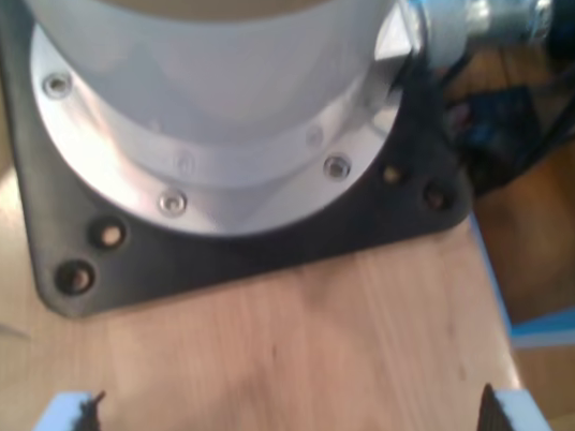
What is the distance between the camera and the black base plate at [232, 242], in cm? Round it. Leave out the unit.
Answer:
20
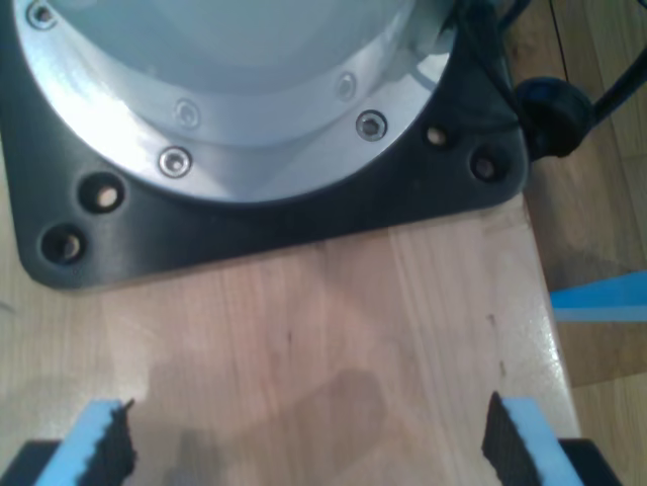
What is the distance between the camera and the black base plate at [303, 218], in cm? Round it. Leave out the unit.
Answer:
16
